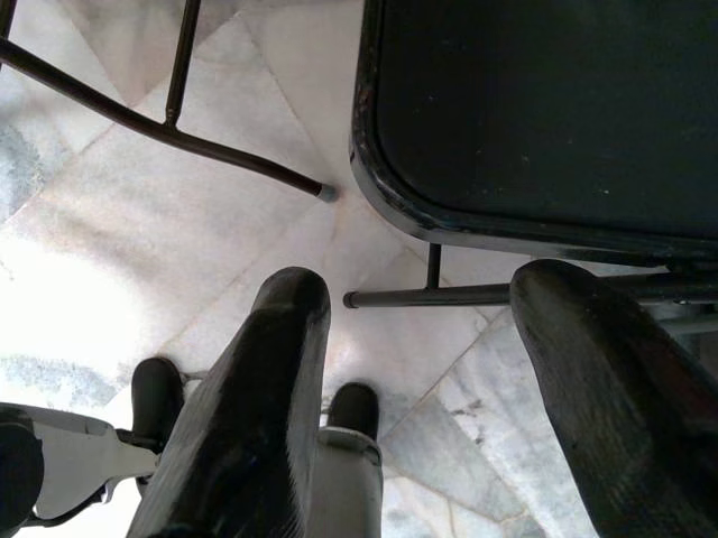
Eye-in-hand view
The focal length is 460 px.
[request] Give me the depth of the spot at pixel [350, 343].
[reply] 65.1cm.
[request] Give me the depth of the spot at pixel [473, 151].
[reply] 27.2cm.
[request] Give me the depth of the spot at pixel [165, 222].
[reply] 67.2cm.
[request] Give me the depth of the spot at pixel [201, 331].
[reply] 65.2cm.
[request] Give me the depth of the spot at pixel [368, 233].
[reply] 66.5cm.
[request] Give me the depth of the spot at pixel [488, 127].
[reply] 27.4cm.
